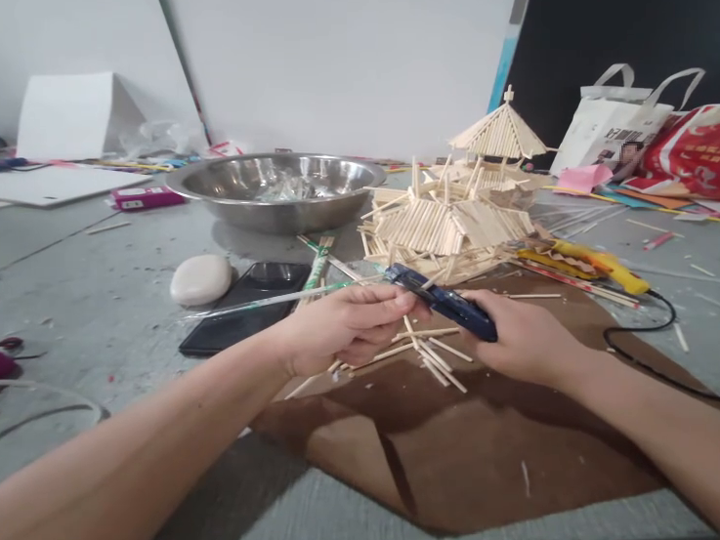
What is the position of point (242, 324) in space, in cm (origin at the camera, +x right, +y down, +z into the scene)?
(-11.8, 7.3, 35.6)

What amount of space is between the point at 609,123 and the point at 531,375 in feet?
2.866

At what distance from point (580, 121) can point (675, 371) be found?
82.9 cm

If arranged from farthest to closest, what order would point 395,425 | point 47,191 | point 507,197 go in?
point 47,191
point 507,197
point 395,425

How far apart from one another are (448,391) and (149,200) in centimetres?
63.6

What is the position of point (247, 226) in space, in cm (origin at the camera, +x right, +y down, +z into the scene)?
(-17.3, -9.4, 51.4)

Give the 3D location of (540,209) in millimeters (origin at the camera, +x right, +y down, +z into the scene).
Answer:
(396, -174, 614)

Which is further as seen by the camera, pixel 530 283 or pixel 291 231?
pixel 291 231

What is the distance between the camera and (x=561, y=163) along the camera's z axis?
0.772 meters

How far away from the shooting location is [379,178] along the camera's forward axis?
500 millimetres

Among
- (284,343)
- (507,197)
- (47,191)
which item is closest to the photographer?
(284,343)

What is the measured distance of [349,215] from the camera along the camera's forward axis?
0.507 m

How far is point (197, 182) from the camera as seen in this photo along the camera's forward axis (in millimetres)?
499

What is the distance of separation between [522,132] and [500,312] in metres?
0.438

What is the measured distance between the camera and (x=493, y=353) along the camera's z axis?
22.8cm

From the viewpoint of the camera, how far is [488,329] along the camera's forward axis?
23.2 centimetres

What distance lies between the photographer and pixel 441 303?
0.219 metres

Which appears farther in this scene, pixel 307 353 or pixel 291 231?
pixel 291 231

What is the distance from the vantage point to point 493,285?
0.399m

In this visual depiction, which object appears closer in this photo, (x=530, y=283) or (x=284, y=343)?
(x=284, y=343)

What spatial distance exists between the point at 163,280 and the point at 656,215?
3.025ft

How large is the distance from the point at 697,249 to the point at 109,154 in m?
1.306

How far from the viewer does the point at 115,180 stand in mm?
717
